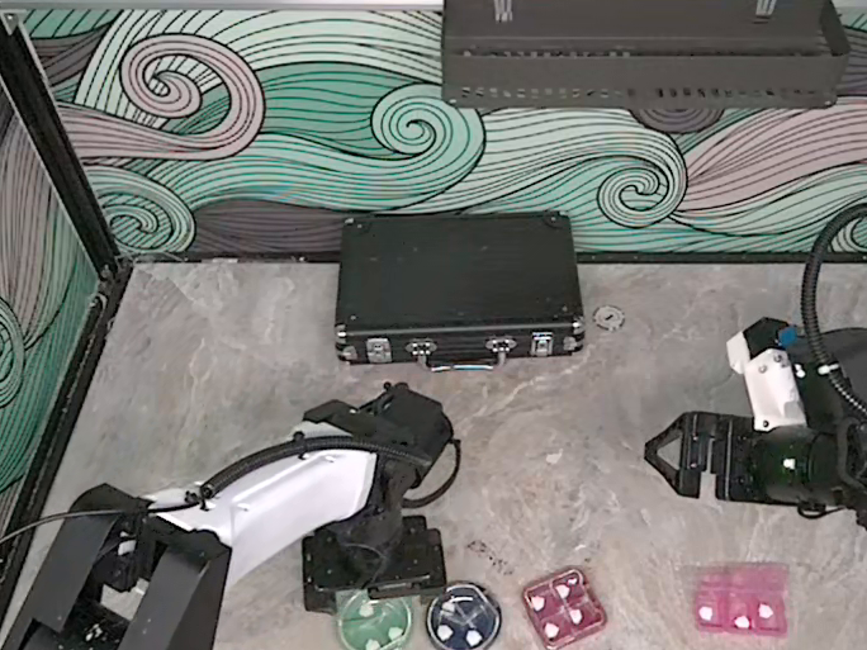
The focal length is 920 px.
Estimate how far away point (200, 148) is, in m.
1.162
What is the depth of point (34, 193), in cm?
110.4
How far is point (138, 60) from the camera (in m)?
1.057
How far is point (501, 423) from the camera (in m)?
1.073
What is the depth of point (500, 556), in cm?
96.2
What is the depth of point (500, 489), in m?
1.011
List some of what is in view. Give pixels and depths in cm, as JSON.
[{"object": "dark pink square pillbox", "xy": [563, 607], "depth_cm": 90.8}, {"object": "black hard carrying case", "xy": [475, 294], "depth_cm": 113.1}]
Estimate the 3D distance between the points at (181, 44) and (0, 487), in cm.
53.6
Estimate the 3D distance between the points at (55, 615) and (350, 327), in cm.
61.9
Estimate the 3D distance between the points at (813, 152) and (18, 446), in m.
1.023
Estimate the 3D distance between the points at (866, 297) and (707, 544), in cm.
43.9
